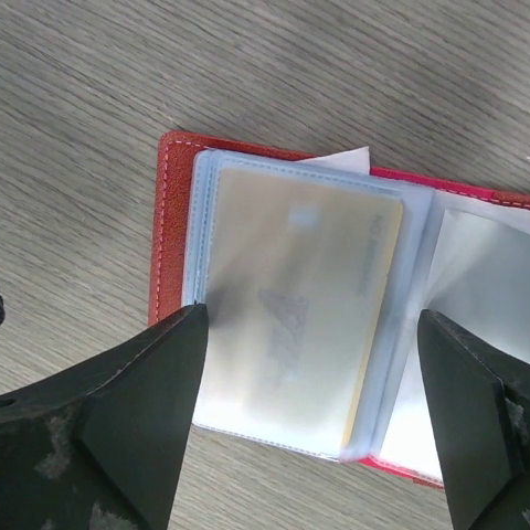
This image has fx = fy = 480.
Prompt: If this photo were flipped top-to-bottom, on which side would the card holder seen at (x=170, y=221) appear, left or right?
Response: Left

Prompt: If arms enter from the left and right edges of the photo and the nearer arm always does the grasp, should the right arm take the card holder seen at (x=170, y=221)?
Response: No

